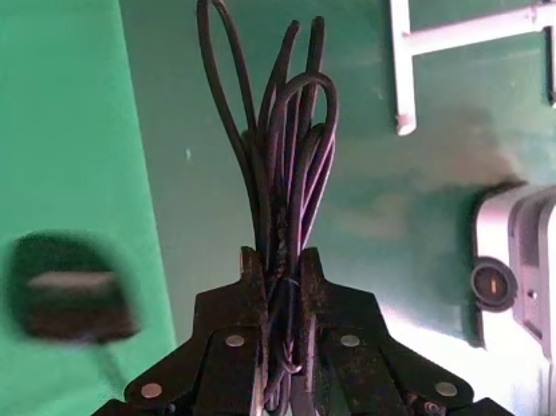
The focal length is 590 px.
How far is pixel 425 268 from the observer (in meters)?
1.771

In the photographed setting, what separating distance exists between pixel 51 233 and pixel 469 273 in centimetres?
171.4

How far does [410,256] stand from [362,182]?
0.296 m

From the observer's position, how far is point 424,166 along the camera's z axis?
1767 mm

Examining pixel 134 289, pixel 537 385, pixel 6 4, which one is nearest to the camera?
pixel 6 4

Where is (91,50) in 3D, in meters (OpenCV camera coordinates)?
(-0.136, -0.115, 0.428)

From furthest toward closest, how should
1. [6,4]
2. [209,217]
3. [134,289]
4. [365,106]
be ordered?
[365,106]
[209,217]
[134,289]
[6,4]

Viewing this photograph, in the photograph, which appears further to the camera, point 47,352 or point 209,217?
point 209,217

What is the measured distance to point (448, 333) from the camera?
72.90 inches

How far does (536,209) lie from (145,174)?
157.9 cm

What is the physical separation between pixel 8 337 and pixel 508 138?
1.957 meters

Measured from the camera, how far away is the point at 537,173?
7.183ft

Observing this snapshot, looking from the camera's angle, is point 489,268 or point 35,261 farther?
point 489,268

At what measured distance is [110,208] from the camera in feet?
1.434

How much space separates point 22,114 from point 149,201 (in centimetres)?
11.4

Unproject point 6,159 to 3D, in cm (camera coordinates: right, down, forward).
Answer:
(-18.5, -3.3, 38.9)

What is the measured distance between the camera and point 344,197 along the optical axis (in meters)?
1.553

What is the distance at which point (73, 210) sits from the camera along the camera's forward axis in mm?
419

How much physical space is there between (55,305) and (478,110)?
177.0 cm

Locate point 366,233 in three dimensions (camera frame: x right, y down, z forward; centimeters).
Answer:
(23.6, 7.2, 160.4)

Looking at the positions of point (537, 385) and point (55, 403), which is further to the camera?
point (537, 385)

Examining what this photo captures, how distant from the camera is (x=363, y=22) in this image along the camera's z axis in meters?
1.603

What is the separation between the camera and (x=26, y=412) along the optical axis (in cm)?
39.7
